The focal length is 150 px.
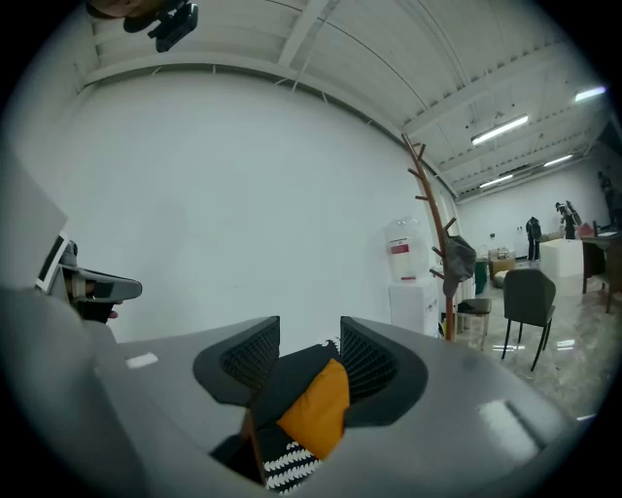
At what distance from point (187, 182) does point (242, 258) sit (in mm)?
460

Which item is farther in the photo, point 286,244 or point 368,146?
point 368,146

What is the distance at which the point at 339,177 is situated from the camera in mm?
998

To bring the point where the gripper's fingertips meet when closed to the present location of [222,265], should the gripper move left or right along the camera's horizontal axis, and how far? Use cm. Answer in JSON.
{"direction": "left", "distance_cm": 36.9}

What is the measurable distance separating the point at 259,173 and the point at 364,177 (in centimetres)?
88.8

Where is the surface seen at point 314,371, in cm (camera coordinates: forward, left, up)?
(57.0, -2.2, -58.6)

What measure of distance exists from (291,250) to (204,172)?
0.59 m

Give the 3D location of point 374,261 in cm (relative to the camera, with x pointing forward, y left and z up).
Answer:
(100.8, -47.1, -10.3)

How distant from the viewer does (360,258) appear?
0.94m

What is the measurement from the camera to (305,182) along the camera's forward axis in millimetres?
850

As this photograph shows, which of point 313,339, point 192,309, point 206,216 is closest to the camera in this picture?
point 192,309

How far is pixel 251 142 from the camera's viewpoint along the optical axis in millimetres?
725

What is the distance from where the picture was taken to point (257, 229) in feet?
2.20

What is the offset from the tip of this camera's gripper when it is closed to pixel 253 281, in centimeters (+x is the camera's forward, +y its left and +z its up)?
(51.4, 24.6, -10.2)

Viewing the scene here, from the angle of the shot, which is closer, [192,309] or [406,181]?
[192,309]

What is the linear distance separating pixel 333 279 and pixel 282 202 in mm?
513

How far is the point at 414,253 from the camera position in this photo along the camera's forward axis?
0.91m

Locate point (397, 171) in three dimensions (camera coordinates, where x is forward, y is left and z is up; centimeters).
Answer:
(152.4, -108.3, 92.5)

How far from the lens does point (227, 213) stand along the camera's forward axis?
2.019 feet

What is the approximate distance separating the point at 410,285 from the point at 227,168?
1.32m

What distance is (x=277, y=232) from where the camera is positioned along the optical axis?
71.4cm

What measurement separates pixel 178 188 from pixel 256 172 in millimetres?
397

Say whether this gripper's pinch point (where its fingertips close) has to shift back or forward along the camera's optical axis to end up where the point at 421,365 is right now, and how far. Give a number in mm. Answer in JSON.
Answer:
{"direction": "back", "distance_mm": 64}

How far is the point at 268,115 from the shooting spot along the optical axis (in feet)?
2.68

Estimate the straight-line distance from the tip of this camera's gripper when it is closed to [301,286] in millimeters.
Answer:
634

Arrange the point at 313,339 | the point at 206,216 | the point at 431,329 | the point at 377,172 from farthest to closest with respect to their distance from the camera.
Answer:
the point at 377,172
the point at 431,329
the point at 313,339
the point at 206,216

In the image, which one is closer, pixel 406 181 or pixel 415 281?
pixel 415 281
